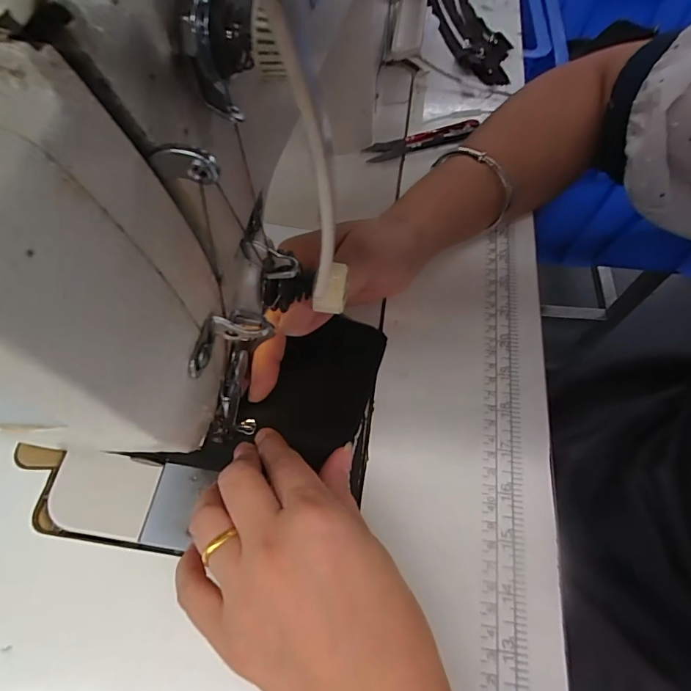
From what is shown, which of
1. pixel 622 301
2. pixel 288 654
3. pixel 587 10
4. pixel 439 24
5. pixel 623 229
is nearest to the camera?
pixel 288 654

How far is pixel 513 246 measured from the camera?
34.1 cm

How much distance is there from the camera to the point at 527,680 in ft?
0.692

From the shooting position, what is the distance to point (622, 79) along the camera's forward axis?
0.994ft

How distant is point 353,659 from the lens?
0.166 m

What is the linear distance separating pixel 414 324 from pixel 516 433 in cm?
9.9

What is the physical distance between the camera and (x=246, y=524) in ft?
0.613

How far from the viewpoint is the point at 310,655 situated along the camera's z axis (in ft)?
0.554

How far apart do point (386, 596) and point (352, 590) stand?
1.5cm

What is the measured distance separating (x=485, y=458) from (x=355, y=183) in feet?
0.809

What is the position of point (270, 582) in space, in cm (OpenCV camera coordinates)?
(-3.0, 9.5, 17.2)

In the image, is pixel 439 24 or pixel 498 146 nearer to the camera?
pixel 498 146

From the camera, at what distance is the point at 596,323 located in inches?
41.16

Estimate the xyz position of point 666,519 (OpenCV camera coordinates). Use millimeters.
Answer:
(255, 138, 339)

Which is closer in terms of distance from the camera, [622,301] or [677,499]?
[677,499]

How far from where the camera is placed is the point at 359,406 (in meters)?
0.279

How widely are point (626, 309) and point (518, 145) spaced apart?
870 millimetres

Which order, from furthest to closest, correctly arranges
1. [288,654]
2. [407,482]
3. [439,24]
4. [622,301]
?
[622,301] > [439,24] > [407,482] > [288,654]

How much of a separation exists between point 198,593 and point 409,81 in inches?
19.08

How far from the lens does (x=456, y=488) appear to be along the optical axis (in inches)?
10.00

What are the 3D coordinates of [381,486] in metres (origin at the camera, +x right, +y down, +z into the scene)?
(0.021, 0.084, 0.255)

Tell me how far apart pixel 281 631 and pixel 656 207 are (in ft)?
1.137

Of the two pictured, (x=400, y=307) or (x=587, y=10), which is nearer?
(x=400, y=307)
